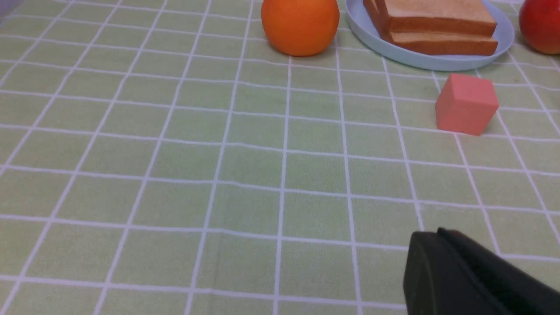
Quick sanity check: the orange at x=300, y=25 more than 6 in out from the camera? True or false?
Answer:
true
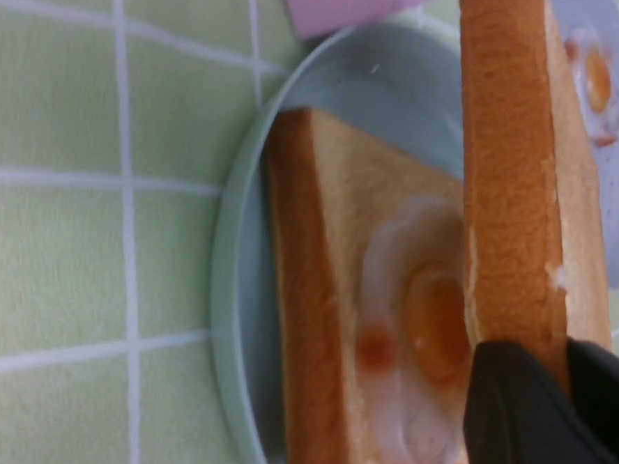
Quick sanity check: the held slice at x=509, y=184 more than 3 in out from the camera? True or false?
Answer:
true
